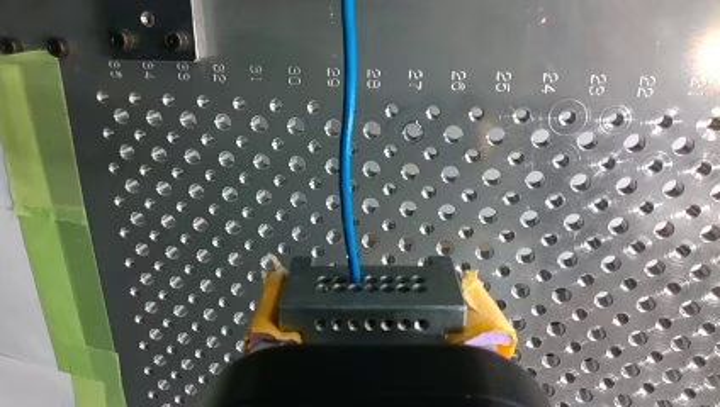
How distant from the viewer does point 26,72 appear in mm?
284

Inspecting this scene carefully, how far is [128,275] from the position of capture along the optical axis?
32.0 cm

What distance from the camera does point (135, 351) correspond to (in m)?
0.342

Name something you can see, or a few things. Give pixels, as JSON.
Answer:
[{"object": "small black block", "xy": [374, 294]}]

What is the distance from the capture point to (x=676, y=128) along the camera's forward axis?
22.5cm

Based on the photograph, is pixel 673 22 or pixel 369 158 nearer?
pixel 673 22

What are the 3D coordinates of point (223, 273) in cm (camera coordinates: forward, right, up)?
(30.8, -8.4, -3.4)

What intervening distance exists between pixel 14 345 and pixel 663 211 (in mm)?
419

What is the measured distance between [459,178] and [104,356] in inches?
10.60

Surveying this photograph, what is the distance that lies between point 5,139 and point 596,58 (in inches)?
12.77

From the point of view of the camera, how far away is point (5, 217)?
0.326 metres

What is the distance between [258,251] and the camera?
29.3 cm

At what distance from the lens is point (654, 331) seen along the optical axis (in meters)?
0.259

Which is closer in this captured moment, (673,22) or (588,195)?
(673,22)

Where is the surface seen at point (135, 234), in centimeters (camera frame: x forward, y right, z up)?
(30.8, -13.7, -1.0)

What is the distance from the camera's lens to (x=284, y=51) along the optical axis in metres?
0.250

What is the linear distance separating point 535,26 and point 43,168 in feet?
0.928

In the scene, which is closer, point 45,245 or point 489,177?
point 489,177
